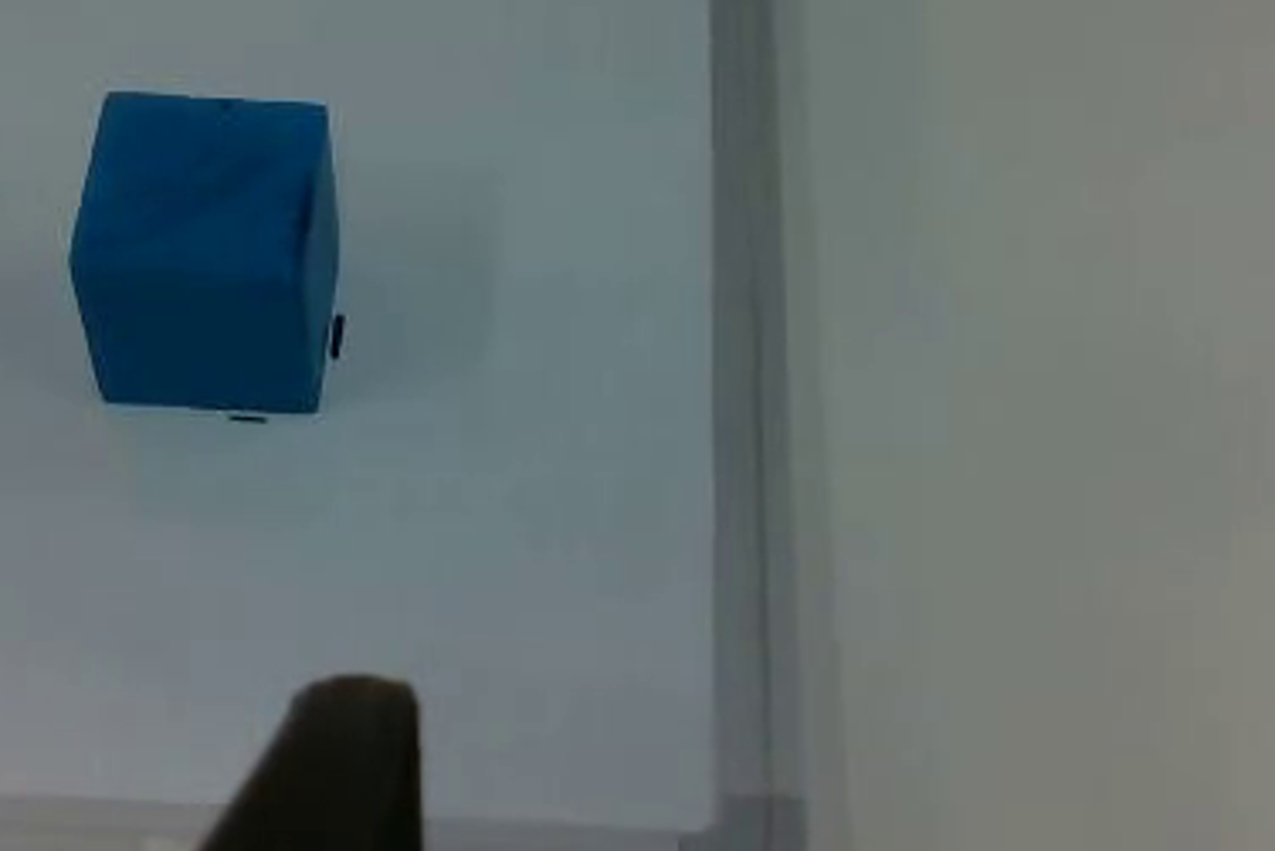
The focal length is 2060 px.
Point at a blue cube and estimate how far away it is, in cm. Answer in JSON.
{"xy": [208, 249], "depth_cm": 42.7}
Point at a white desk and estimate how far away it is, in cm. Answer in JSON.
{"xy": [1195, 242], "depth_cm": 50.0}
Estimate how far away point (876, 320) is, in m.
0.483
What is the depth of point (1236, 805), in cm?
40.6
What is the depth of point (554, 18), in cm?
54.5
